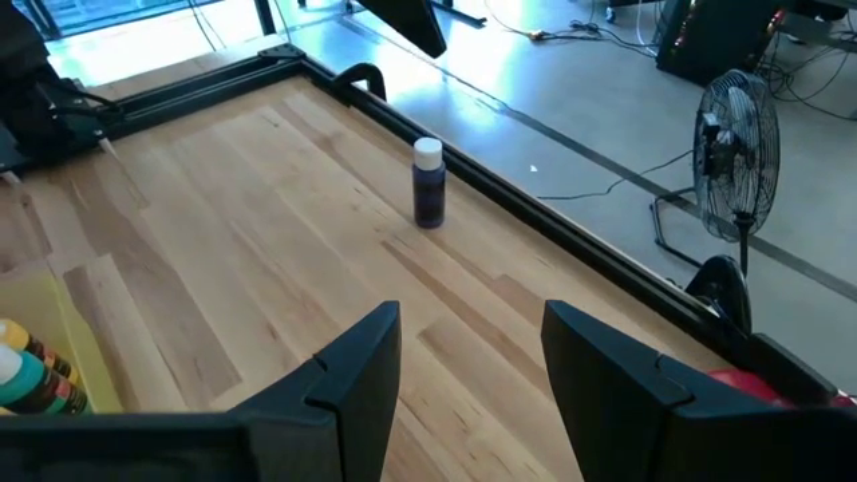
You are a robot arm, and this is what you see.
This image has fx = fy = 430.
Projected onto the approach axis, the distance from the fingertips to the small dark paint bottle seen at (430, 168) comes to 32.6 centimetres.
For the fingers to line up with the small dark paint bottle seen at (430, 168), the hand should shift 1.8 centimetres to the left.
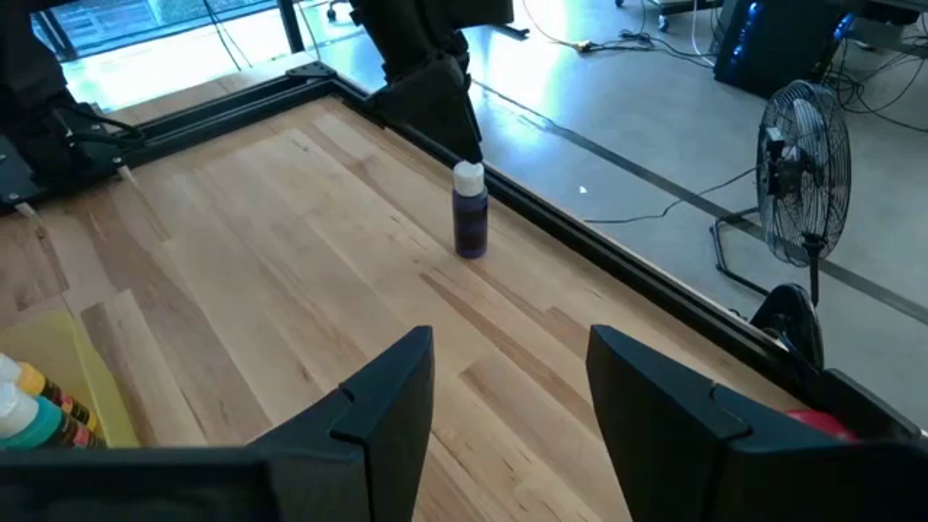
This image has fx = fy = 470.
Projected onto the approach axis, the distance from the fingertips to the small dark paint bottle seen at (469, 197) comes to 32.7 centimetres.
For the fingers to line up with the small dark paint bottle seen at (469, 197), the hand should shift 1.6 centimetres to the left.
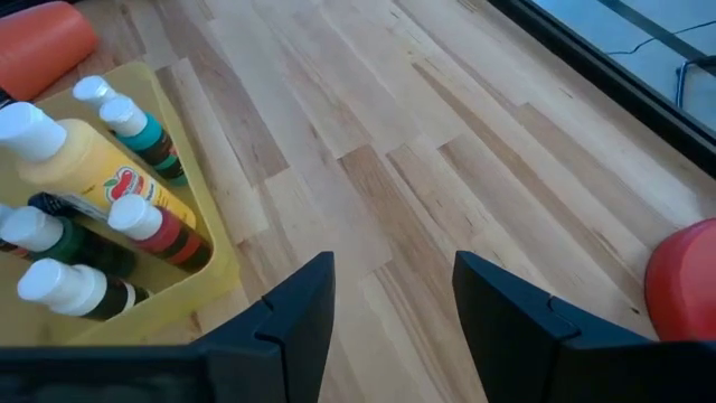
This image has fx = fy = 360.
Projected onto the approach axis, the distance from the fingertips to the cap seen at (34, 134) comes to 10.7 centimetres.
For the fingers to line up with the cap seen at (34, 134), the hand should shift 19.9 centimetres to the left.
